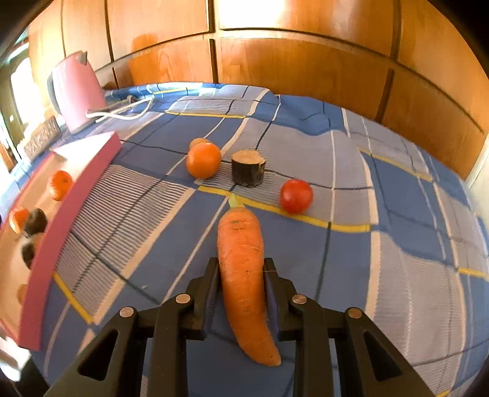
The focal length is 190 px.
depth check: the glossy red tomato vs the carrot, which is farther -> glossy red tomato
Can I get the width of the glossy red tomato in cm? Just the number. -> 3
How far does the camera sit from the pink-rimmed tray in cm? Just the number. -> 18
